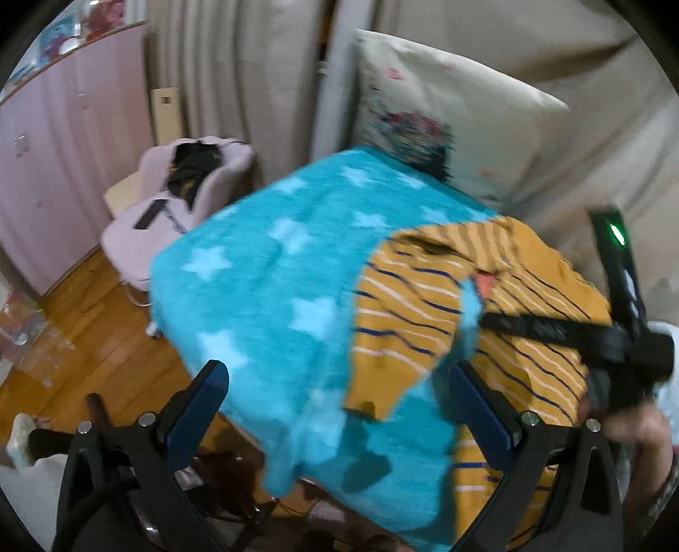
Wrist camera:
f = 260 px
Where along the depth axis is the spot at pixel 259,127, counting from the camera?
a. 39.8 cm
b. 72.4 cm
c. 21.9 cm
b.
Given 150 cm, is the spot at pixel 192,187 nearer the camera than that?
a. No
b. Yes
b.
Which one's further back, the spot at pixel 185,179 or the spot at pixel 287,242?
a. the spot at pixel 287,242
b. the spot at pixel 185,179
b.
Where along the depth axis is the spot at pixel 315,501, counting from the camera?
a. 18.4 cm
b. 68.9 cm
c. 35.6 cm
d. 133.3 cm
b.
